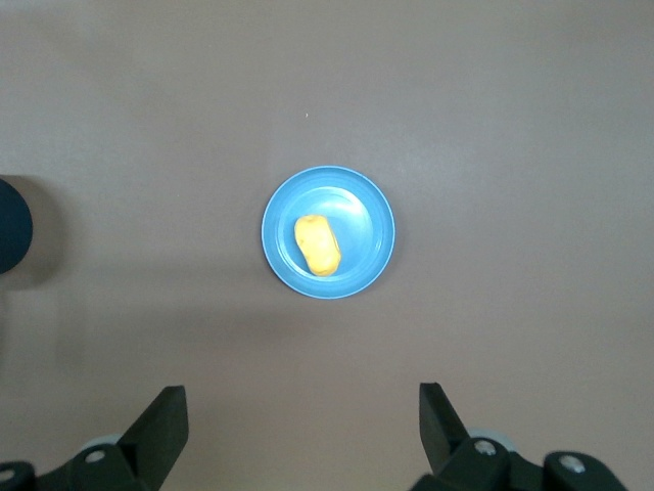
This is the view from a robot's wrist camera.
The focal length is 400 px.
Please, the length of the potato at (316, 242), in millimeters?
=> About 89mm, I think.
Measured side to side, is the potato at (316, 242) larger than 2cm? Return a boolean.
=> true
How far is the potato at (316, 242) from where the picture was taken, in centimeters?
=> The potato at (316, 242) sits about 56.0cm away.
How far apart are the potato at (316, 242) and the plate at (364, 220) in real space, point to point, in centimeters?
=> They're about 8.5cm apart.
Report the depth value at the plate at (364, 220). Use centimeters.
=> The plate at (364, 220) sits about 59.2cm away.
